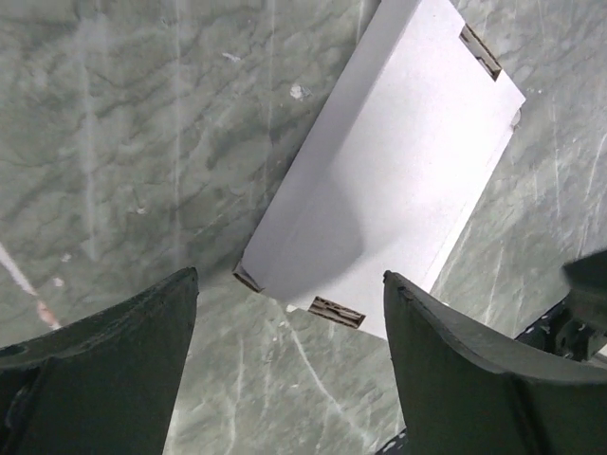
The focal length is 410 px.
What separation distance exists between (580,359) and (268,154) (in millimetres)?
343

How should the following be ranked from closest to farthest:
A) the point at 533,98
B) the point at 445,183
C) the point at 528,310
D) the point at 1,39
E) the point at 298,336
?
the point at 1,39 < the point at 445,183 < the point at 298,336 < the point at 533,98 < the point at 528,310

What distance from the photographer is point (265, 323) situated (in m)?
0.188

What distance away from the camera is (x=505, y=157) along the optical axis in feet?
0.784

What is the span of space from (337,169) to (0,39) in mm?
108

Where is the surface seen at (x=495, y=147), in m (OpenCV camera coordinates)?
(0.089, -0.037, 0.188)

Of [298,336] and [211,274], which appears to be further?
[298,336]

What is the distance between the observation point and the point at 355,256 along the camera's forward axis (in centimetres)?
16.6

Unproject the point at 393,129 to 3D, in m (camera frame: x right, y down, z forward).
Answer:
(0.034, -0.037, 0.155)

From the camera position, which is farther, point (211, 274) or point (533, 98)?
point (533, 98)

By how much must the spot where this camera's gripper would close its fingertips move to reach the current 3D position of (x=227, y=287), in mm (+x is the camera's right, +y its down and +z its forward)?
(-27, 7, 23)

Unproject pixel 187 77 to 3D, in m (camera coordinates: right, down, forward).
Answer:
(-0.040, -0.052, 0.142)

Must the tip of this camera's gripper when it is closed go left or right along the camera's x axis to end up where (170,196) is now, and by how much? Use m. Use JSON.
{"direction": "left", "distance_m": 0.044}

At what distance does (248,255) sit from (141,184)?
0.050 meters

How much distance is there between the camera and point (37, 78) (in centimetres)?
12.2

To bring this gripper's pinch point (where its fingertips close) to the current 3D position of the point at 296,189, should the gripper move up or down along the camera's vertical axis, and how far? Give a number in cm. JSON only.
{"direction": "up", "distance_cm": 3.3}

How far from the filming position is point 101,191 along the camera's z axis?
0.455ft

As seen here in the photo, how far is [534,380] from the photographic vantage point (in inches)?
2.05

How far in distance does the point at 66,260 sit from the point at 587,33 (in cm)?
30.3

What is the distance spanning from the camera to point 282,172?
0.170 meters

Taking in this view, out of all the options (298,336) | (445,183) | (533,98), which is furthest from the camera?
(533,98)

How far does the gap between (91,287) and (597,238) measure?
1.187 ft

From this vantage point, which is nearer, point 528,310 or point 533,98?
point 533,98

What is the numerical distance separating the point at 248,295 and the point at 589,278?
14.6 centimetres

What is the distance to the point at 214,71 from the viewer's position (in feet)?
0.478

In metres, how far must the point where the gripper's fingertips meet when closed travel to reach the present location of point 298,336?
0.061

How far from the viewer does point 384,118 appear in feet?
0.498
